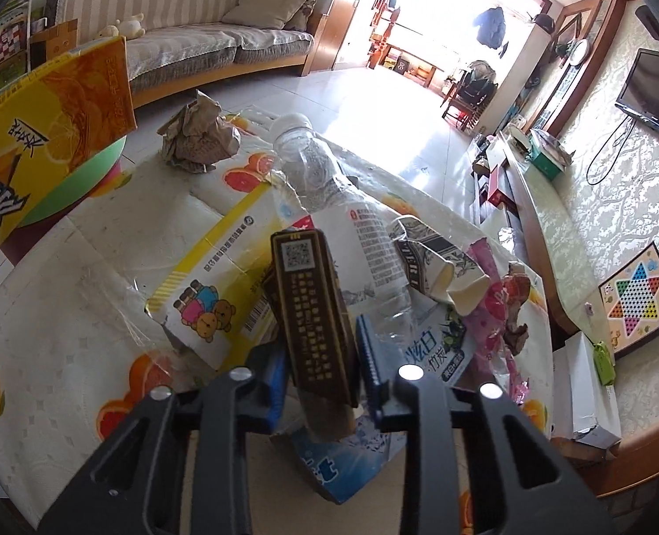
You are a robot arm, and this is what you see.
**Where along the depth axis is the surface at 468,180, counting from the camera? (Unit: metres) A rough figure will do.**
1.6 meters

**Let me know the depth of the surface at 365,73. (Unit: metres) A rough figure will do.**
2.5 meters

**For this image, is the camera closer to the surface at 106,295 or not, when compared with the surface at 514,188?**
yep

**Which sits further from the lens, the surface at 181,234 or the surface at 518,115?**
the surface at 518,115

